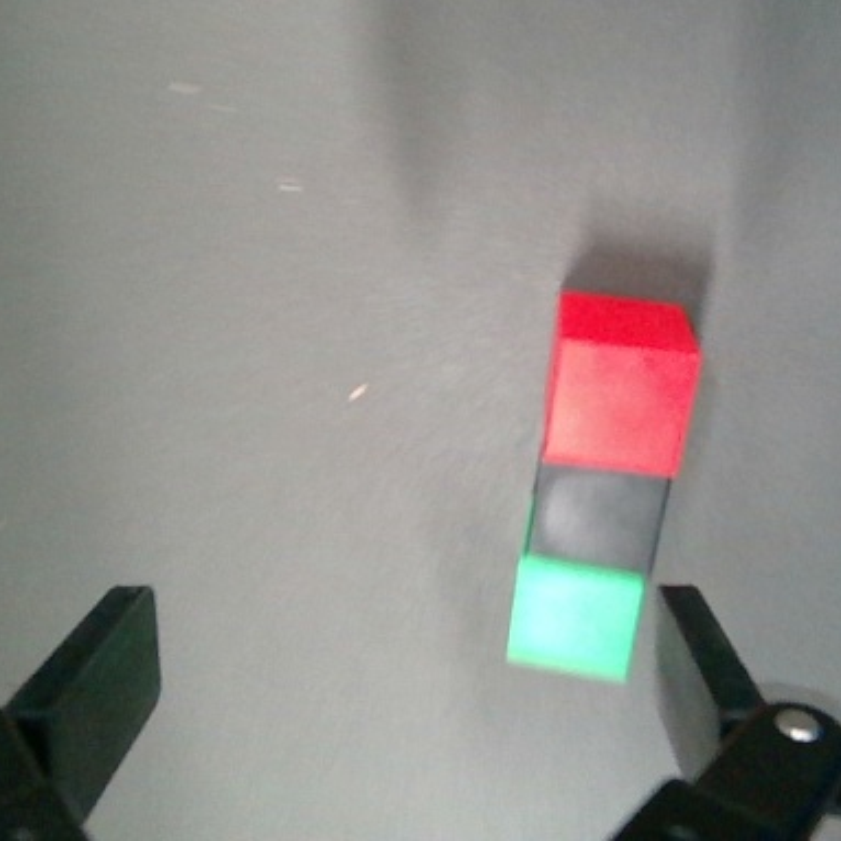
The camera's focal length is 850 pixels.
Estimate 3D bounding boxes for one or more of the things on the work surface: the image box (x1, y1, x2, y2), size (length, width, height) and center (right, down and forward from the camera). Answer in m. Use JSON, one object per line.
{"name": "red block", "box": [542, 292, 700, 479], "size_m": [0.039, 0.036, 0.031], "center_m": [0.053, -0.011, 0.227]}

